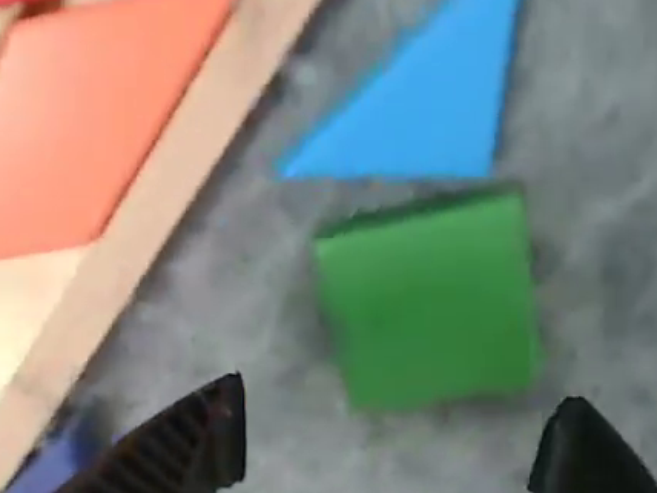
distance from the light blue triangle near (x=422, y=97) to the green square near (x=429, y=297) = 0.035 m.
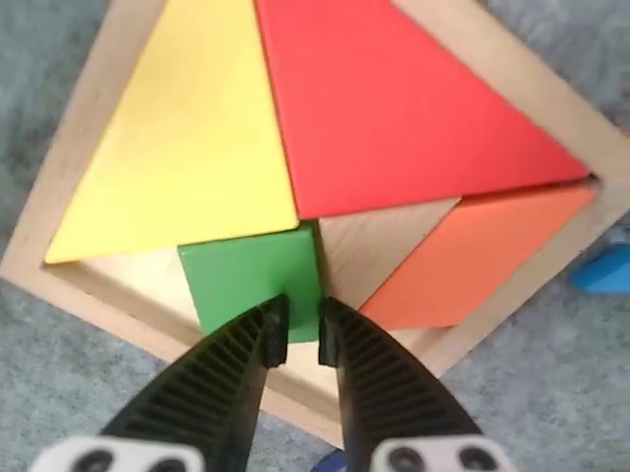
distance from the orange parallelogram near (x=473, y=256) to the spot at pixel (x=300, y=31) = 0.066 m.
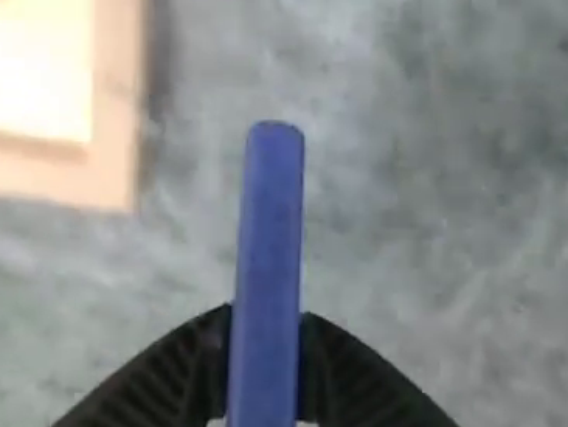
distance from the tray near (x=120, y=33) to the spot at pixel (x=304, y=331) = 0.067 m.
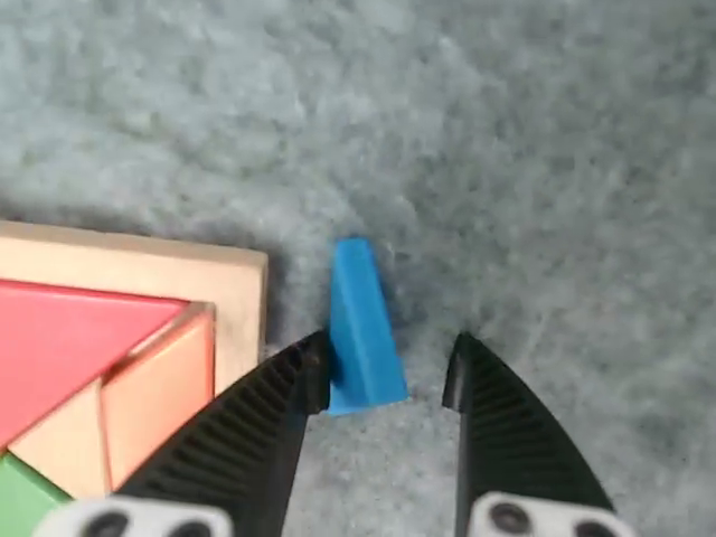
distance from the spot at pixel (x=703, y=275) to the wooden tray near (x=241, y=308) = 0.099 m.
